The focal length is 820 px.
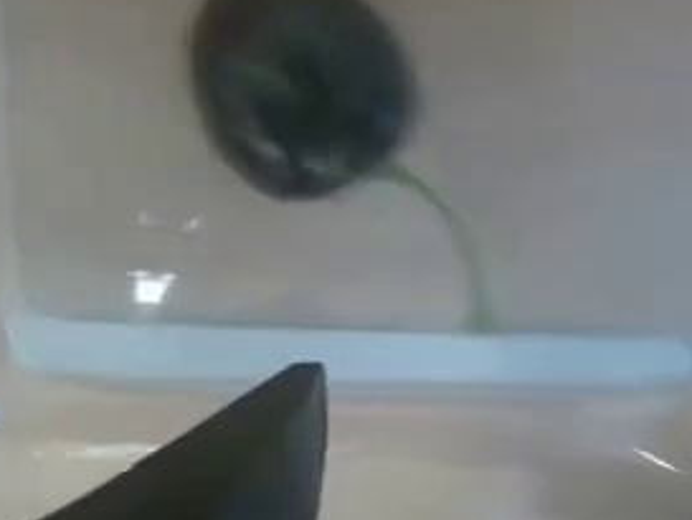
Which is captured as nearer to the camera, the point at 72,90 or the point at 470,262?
the point at 72,90

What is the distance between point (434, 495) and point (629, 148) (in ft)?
0.287

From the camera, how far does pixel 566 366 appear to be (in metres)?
0.153

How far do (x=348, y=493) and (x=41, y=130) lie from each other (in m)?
0.094

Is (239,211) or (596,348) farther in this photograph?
(596,348)

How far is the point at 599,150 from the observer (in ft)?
0.404

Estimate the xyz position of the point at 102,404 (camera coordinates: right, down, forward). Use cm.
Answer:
(-4.0, 2.4, 14.4)

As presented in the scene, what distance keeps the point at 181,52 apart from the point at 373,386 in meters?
0.070

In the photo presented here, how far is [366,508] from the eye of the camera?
17.3 centimetres

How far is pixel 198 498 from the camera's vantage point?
0.228ft

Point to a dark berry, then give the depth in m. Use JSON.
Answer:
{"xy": [297, 82], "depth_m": 0.111}

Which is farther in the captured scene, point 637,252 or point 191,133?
point 637,252

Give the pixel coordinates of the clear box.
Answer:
(351,351)

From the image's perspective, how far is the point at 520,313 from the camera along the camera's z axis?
0.470ft

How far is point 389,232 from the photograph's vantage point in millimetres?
128

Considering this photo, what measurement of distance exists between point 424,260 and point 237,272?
0.029 metres

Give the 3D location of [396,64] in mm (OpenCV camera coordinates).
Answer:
(7, -26, 111)

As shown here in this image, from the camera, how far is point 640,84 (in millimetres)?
116

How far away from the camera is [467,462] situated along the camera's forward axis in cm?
16.8
